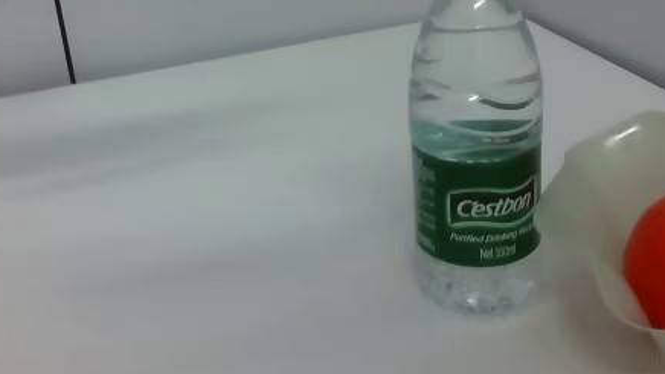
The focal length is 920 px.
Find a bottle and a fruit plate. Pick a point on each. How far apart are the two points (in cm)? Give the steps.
Bottle: pixel (476, 84), depth ≈ 38.5 cm
Fruit plate: pixel (620, 171), depth ≈ 46.7 cm
Gap across the image ≈ 9.7 cm
Depth gap = 46.7 - 38.5 = 8.2 cm
Distance = √(gap across the image² + depth gap²) = √(9.7² + 8.2²) = 12.7 cm
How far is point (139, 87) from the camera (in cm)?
75.1
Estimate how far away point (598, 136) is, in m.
0.474
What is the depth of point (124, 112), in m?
0.705
